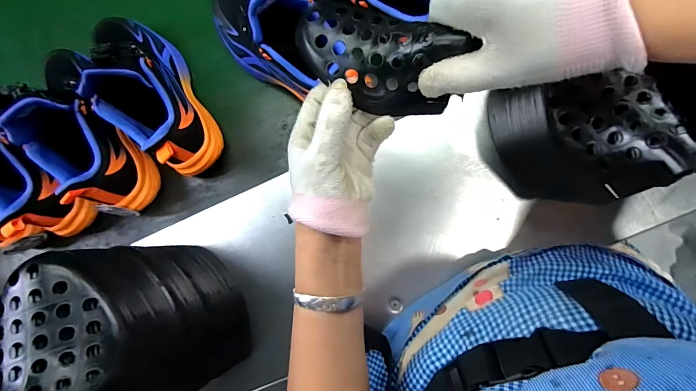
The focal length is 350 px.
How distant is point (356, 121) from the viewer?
29.4 cm

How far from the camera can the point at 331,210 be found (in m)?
0.26

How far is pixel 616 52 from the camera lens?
17.2cm

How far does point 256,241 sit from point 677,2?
43.6cm

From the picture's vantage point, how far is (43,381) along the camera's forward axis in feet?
0.79

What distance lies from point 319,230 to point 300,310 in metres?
0.08

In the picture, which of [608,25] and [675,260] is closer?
[608,25]

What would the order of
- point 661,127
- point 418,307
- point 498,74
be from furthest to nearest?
point 418,307 → point 661,127 → point 498,74

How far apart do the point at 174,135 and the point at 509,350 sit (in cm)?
39.7

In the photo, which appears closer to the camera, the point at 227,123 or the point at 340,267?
the point at 340,267

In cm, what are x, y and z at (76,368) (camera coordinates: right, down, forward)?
(-19.6, 12.5, 25.2)

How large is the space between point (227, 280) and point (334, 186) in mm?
251

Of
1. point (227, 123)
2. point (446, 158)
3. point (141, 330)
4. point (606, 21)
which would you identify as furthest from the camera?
point (446, 158)

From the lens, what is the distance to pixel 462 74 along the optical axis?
217mm

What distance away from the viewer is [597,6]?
164 mm

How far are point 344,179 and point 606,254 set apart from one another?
306 mm

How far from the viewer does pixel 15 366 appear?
24.5cm

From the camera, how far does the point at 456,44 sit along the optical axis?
21.9cm

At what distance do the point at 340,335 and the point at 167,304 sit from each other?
16.9cm

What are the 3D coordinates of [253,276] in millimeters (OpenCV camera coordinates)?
(-124, 107, 459)

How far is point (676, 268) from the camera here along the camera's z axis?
701 mm

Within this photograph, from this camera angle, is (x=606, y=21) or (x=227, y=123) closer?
(x=606, y=21)

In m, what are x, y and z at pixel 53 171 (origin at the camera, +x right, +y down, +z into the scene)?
(-0.348, -0.029, 0.414)
